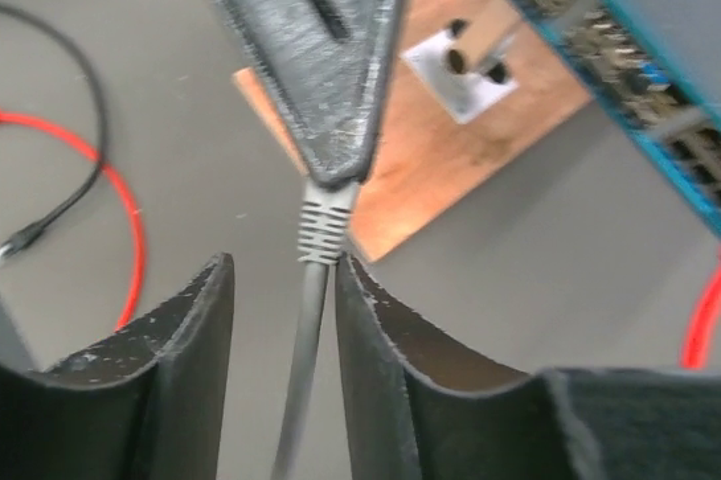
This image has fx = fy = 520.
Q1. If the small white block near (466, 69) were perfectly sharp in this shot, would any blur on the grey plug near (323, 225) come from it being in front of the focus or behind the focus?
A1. in front of the focus

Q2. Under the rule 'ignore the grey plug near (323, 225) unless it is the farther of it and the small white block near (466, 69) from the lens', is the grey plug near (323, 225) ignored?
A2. yes

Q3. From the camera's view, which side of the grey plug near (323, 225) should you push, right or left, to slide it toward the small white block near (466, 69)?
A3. left

